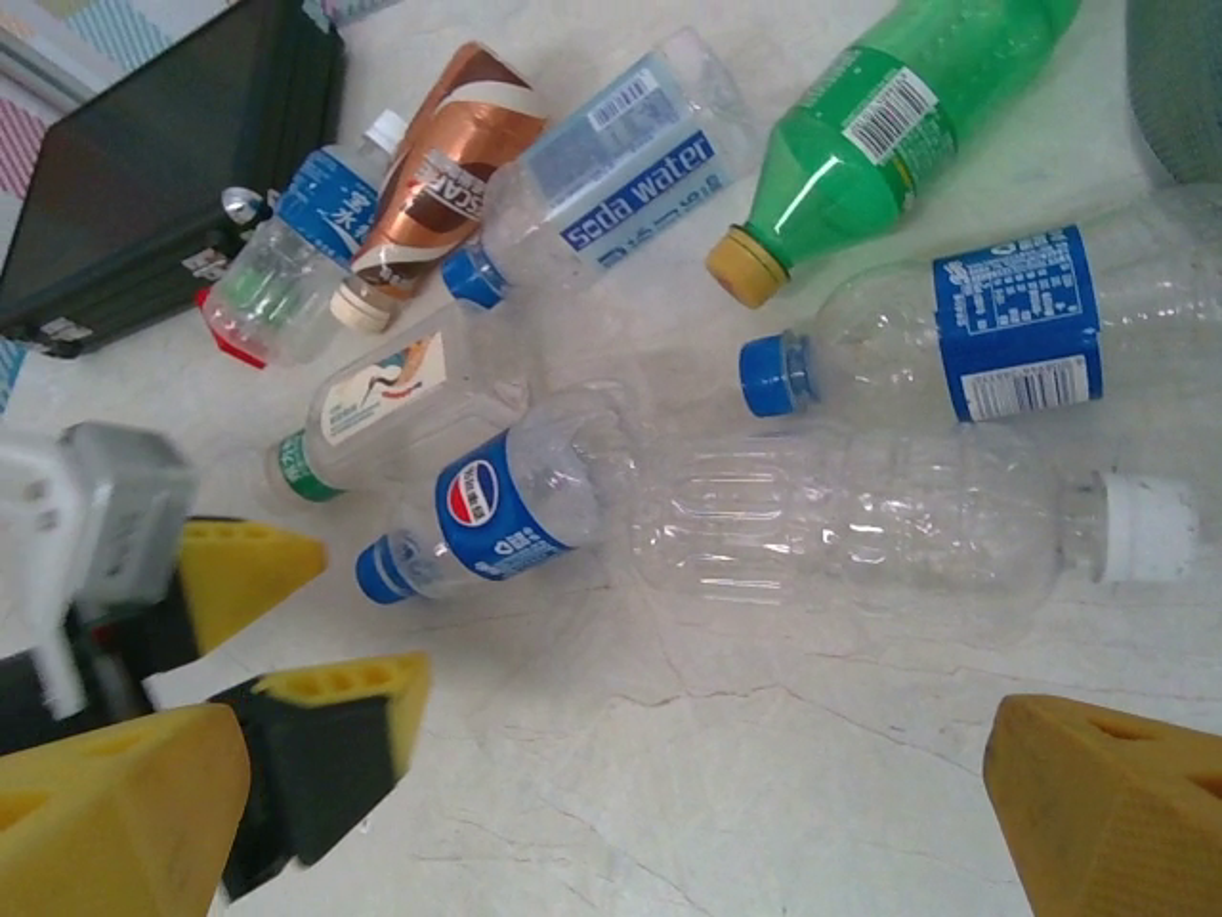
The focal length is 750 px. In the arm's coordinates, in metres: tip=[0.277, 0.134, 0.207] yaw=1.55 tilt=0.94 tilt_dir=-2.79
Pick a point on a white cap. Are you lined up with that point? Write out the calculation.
White cap: at (1152, 511)
Spot straight below the gripper: (870, 761)
Error right in the image: about 0.096 m
Error up in the image: about 0.071 m
Image right, in the arm's axes = (cos(yaw), sin(yaw)) = (cos(1.55), sin(1.55)) = (0.021, 1.000)
Image up, in the arm's axes = (-sin(yaw), cos(yaw)) = (-1.000, 0.021)
Move = error right * image right + error up * image up = 0.096 * (0.021, 1.000) + 0.071 * (-1.000, 0.021) = (-0.069, 0.097) m
Goal = tip + move = (0.277, 0.134) + (-0.069, 0.097) = (0.208, 0.231) m
Length of the move = sqrt((-0.069)^2 + 0.097^2) = 0.119 m
Lined up (within 0.02 m)? 0.119 >= 0.02, so no
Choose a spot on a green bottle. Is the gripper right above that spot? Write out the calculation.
Green bottle: at (884, 119)
Spot straight below the gripper: (870, 761)
Error right in the image: about 0.044 m
Error up in the image: about 0.209 m
Image right, in the arm's axes = (cos(yaw), sin(yaw)) = (cos(1.55), sin(1.55)) = (0.021, 1.000)
Image up, in the arm's axes = (-sin(yaw), cos(yaw)) = (-1.000, 0.021)
Move = error right * image right + error up * image up = 0.044 * (0.021, 1.000) + 0.209 * (-1.000, 0.021) = (-0.208, 0.048) m
Goal = tip + move = (0.277, 0.134) + (-0.208, 0.048) = (0.069, 0.182) m
Length of the move = sqrt((-0.208)^2 + 0.048^2) = 0.213 m
Lined up (within 0.02 m)? 0.213 >= 0.02, so no
